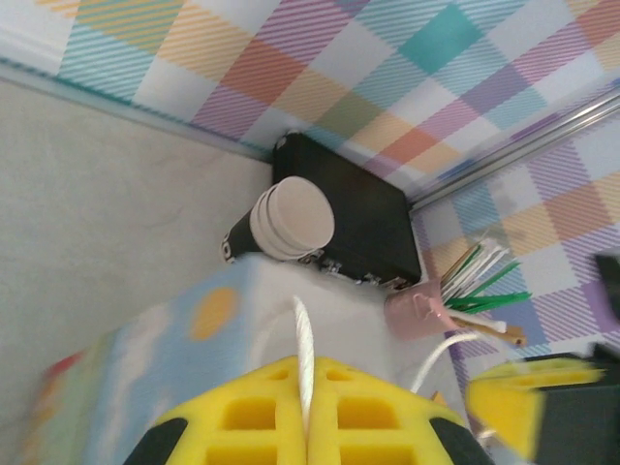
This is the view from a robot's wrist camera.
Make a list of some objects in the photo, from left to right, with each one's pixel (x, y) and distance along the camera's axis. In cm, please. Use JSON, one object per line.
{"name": "white paper cup", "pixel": [300, 214], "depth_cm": 42.7}
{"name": "black case", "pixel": [373, 240], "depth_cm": 63.6}
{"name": "pink cup", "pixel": [418, 311], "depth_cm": 64.0}
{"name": "white straw", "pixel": [500, 326], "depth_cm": 52.3}
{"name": "green straw", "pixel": [518, 296], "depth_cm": 63.0}

